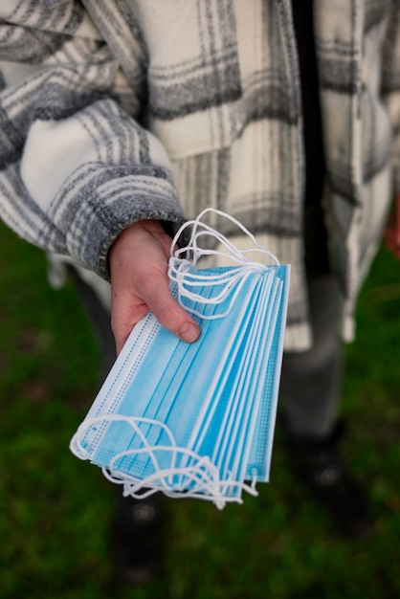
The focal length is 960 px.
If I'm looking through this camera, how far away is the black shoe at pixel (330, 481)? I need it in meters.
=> 1.674
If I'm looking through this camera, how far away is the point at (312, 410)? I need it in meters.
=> 1.621
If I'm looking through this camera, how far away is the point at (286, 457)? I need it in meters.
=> 1.770
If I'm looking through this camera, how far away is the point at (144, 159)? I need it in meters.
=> 0.961
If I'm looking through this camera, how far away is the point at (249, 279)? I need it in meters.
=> 0.895
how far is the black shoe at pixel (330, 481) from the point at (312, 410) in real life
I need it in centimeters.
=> 14.5
